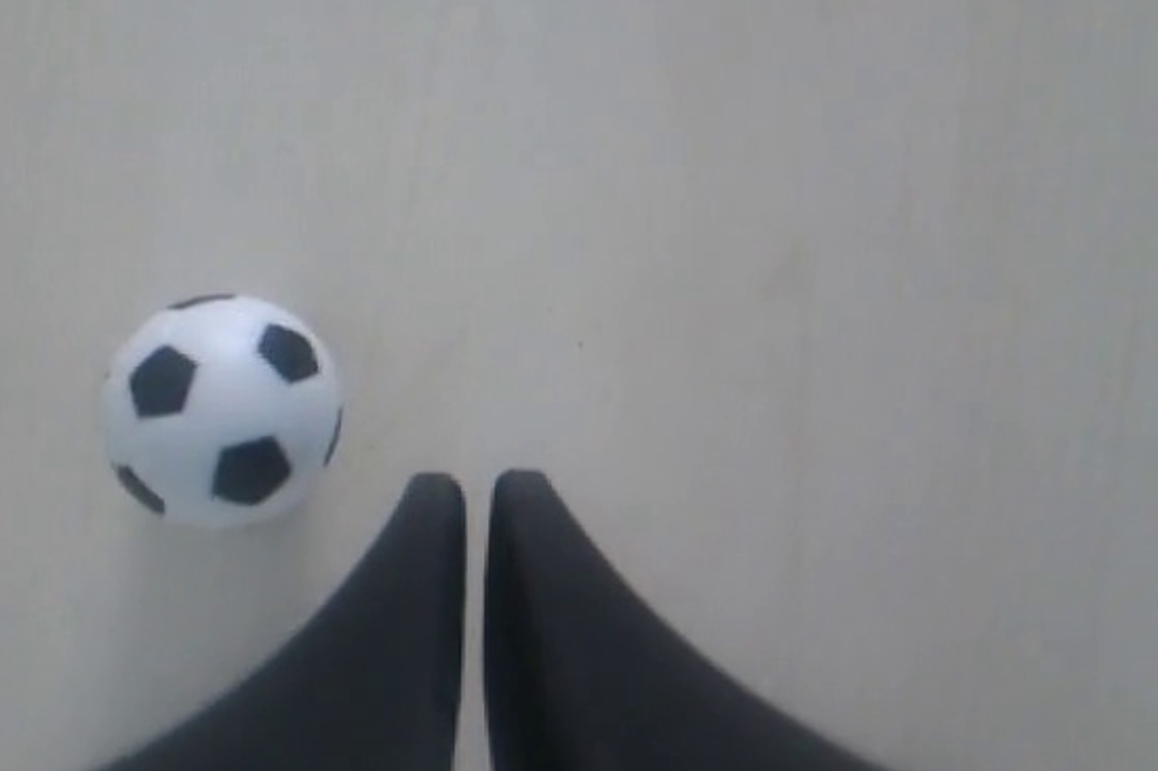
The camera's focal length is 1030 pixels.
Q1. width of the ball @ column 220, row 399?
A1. Approx. 33 mm

